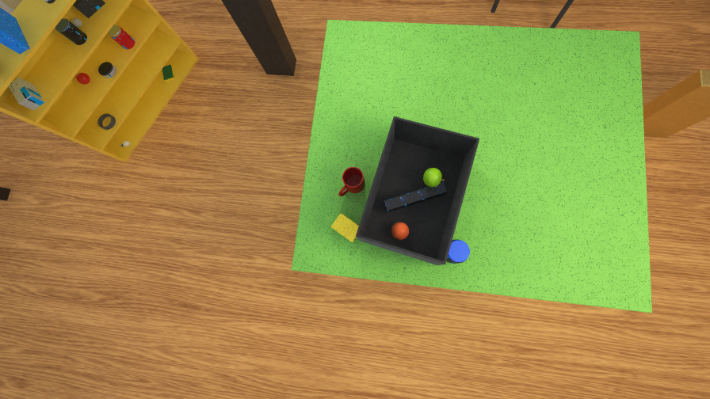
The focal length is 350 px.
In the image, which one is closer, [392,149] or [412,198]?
[412,198]

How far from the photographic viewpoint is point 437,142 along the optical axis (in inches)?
44.55

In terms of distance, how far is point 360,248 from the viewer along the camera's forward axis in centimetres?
115.5

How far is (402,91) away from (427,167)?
0.296m

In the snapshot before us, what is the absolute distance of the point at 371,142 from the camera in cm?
122.5

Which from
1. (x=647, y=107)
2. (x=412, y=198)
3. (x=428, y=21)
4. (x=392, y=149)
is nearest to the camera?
(x=412, y=198)

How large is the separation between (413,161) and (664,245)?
1731 millimetres

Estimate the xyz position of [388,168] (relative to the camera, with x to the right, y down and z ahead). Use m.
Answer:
(0.116, -0.107, 1.197)

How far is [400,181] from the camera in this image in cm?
118.4

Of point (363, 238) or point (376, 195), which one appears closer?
point (363, 238)

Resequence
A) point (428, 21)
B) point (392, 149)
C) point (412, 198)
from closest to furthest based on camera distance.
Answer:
point (412, 198)
point (392, 149)
point (428, 21)

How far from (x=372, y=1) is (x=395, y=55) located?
4.595ft

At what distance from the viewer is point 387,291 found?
2018 mm

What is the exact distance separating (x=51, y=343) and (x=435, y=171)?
2546 mm

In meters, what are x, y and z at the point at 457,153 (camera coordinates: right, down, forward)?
(0.341, -0.154, 1.161)

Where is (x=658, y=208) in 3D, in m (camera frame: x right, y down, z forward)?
(1.716, 0.052, 1.976)

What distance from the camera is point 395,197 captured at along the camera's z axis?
1129 mm

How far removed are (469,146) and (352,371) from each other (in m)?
1.469

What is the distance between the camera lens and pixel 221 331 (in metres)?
2.057

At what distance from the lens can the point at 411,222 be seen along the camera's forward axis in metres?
1.154

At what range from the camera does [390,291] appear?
2.016 meters

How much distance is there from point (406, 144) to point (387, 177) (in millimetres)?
136

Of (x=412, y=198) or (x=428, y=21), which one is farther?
(x=428, y=21)
